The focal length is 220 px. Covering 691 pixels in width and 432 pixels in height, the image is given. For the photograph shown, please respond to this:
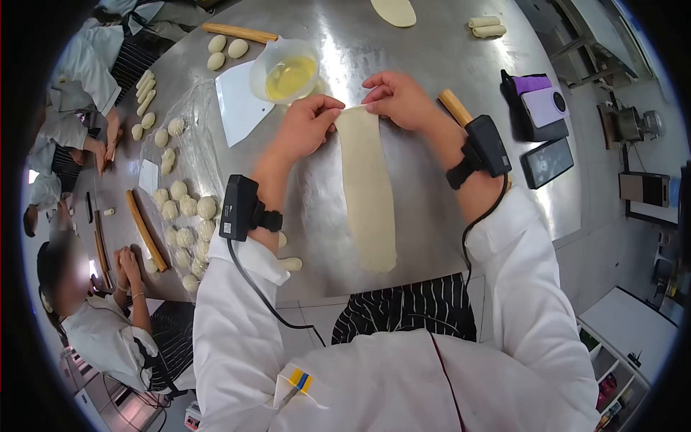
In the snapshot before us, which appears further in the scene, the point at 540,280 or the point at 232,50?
the point at 232,50

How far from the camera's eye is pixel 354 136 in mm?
338

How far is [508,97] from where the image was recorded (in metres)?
0.33

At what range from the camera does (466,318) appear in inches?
16.34

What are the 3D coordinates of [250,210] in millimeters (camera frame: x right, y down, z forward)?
(-120, -7, 223)

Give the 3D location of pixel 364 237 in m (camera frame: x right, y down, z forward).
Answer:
(0.009, 0.037, 0.383)

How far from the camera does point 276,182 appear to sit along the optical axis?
0.876 ft

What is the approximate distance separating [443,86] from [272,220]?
1.220 feet

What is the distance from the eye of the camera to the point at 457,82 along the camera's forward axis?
33.8cm

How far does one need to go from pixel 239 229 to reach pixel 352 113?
239mm

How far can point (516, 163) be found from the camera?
35.6cm

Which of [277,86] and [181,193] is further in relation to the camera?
[181,193]

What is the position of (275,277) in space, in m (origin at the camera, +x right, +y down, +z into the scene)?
(-0.104, 0.075, 0.253)

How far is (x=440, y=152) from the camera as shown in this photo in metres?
0.27

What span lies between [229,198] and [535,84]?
59.3 centimetres

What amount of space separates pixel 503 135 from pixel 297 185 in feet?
1.34

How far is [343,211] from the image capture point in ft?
1.26

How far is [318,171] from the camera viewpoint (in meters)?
0.38

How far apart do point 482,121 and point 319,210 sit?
0.29 metres

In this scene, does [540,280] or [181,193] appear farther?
[181,193]

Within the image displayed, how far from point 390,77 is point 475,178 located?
184 mm
